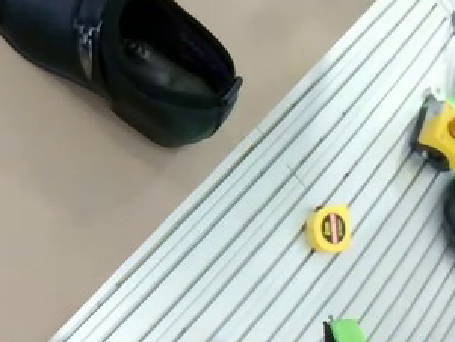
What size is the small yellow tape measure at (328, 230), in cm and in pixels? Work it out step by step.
True size ≈ 5.7 cm
Endpoints: (328, 206), (328, 251)
Apparent size = 251 − 206 = 45 px
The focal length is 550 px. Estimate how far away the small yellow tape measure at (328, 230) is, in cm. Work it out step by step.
Depth = focal length × true size / apparent size = 550 × 5.7 / 45 = 69.7 cm
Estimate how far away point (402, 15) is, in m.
0.809
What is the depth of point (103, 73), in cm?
39.5
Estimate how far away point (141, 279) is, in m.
0.598
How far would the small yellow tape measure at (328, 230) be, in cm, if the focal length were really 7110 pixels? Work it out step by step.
Depth = focal length × true size / apparent size = 7110 × 5.7 / 45 = 900.6 cm
